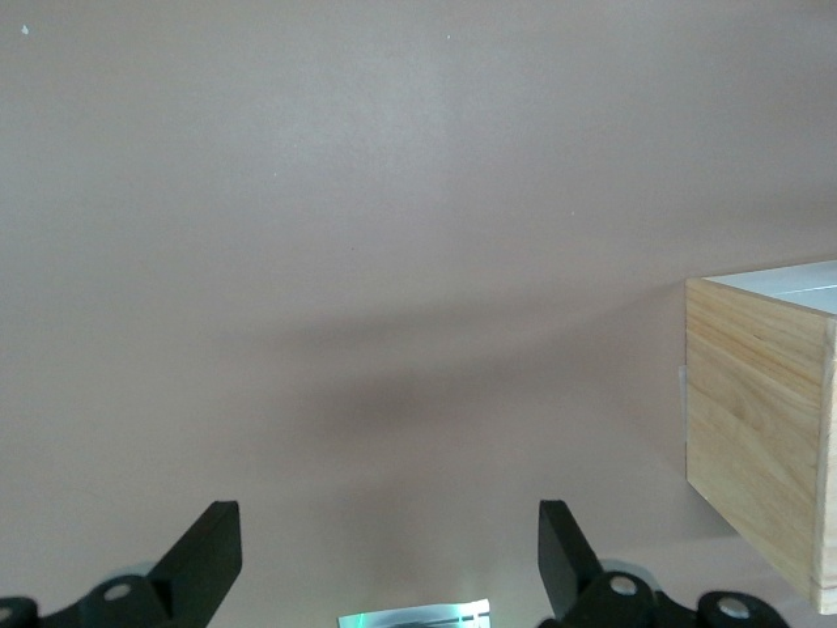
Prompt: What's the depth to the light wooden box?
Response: The light wooden box sits about 46 centimetres away.

